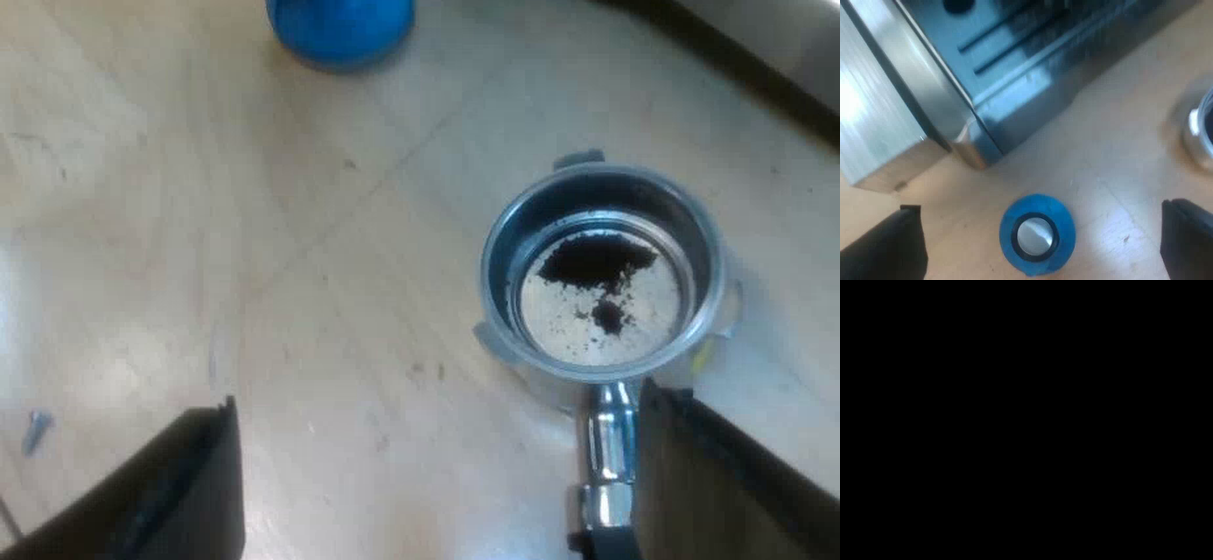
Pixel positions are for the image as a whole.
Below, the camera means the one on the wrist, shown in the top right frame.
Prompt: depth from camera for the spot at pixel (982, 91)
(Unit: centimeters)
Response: 20.0 cm.

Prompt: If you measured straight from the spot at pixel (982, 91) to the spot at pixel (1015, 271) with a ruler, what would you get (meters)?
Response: 0.122 m.

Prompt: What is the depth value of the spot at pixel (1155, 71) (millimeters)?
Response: 256 mm.

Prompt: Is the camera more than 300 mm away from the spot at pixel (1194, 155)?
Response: No.

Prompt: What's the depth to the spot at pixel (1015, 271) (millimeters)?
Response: 237 mm.

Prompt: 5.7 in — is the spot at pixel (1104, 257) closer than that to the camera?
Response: No.

